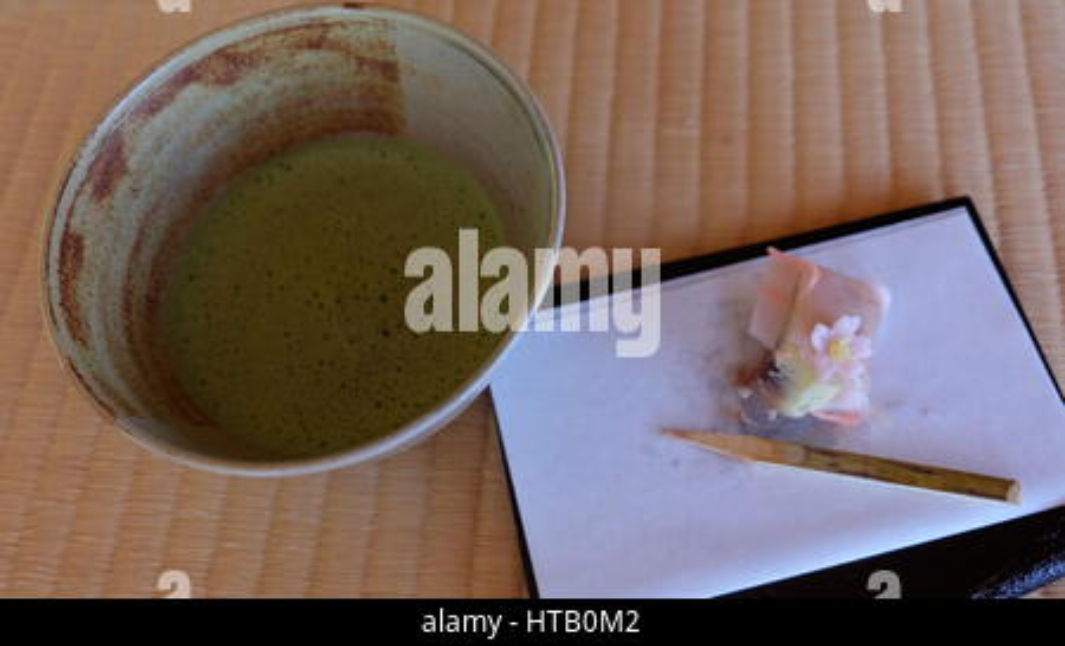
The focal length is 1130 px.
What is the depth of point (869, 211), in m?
0.316
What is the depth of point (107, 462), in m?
0.298
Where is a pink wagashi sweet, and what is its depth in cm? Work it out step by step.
Position in the image: (815, 339)
Endpoints: (805, 261), (827, 420)
Size in pixels = √((827 - 805)² + (420 - 261)²) = 161 px
Actual size ≈ 4.0 cm
Depth = focal length · actual size / size in pixels = 1130 · 4.0 / 161 = 28.1 cm
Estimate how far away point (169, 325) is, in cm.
29.1
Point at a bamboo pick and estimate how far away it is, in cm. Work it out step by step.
Position in the image: (857, 467)
Endpoints: (668, 434), (1018, 491)
Size in pixels = √((1018 - 668)² + (491 - 434)²) = 355 px
Actual size ≈ 8.8 cm
Depth = focal length · actual size / size in pixels = 1130 · 8.8 / 355 = 28.0 cm
